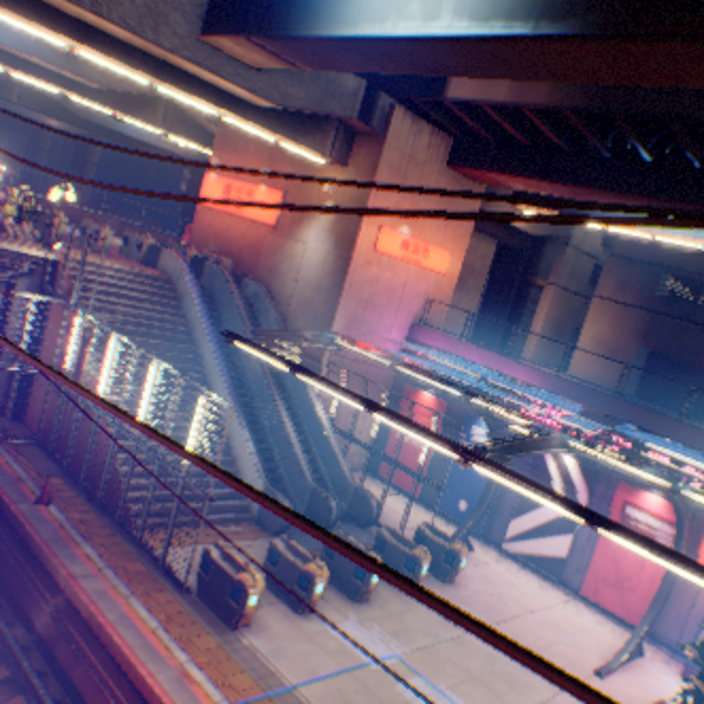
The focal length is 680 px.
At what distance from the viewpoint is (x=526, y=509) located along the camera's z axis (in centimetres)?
2458

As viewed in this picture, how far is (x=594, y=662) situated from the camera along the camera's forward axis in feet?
60.4

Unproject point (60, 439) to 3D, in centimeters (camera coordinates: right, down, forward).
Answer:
(-937, 298, 2393)

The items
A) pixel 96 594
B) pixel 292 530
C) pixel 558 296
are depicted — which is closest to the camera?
pixel 96 594

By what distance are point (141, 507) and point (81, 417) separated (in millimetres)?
5248

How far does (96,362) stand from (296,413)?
25.7 feet

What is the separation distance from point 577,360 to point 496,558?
2521 cm

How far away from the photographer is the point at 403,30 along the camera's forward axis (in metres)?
15.4

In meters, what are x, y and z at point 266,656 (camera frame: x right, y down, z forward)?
(-1.82, 6.84, 15.22)

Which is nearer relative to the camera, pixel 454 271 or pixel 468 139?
pixel 468 139

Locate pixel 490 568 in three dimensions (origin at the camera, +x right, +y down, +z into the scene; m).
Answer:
(5.01, 7.80, 23.43)

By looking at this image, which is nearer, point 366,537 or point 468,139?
point 366,537

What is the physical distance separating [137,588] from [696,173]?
20.3 metres

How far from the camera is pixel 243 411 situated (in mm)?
24165

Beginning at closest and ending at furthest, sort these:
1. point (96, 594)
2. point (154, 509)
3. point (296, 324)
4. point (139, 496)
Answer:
point (96, 594), point (139, 496), point (154, 509), point (296, 324)

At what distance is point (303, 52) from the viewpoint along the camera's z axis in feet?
63.7

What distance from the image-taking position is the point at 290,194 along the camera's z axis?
30748 millimetres

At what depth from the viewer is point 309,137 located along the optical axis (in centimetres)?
2670

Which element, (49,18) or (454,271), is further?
(454,271)

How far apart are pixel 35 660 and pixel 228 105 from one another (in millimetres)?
17695

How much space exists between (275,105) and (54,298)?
379 inches

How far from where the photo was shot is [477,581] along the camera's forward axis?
22052mm

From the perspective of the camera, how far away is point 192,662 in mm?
14474
